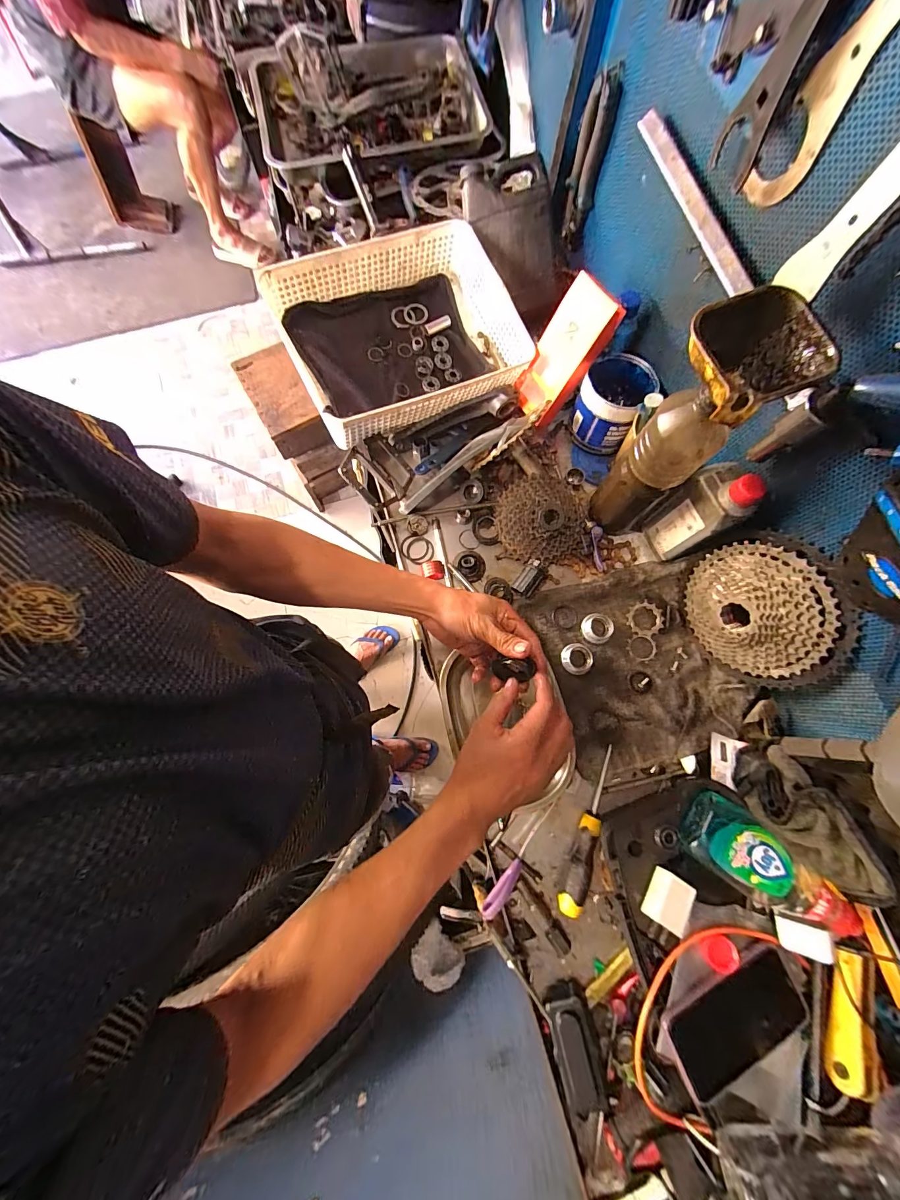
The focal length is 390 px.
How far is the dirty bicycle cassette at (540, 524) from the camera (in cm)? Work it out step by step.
Edges: (494, 518), (587, 518)
True size parallel to the image plane: about 13.6 cm
Size in the image = 587 - 494 = 93 px
Depth = focal length * true size / size in the image = 390 * 13.6 / 93 = 57.0 cm
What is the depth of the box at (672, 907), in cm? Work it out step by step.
Edges: (679, 877), (660, 926)
True size parallel to the image plane: about 5.7 cm
Size in the image = sqrt((679 - 660)^2 + (926 - 877)^2) = 53 px
Depth = focal length * true size / size in the image = 390 * 5.7 / 53 = 41.9 cm
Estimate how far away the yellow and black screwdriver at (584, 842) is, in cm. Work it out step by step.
Edges: (612, 747), (561, 915)
True size parallel to the image plane: about 22.5 cm
Size in the image = sqrt((612 - 561)^2 + (915 - 747)^2) = 176 px
Depth = focal length * true size / size in the image = 390 * 22.5 / 176 = 49.9 cm
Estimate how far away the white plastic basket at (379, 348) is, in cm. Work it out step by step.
Edges: (295, 366), (503, 282)
True size parallel to the image plane: about 33.9 cm
Size in the image = sqrt((503 - 295)^2 + (366 - 282)^2) = 224 px
Depth = focal length * true size / size in the image = 390 * 33.9 / 224 = 59.0 cm
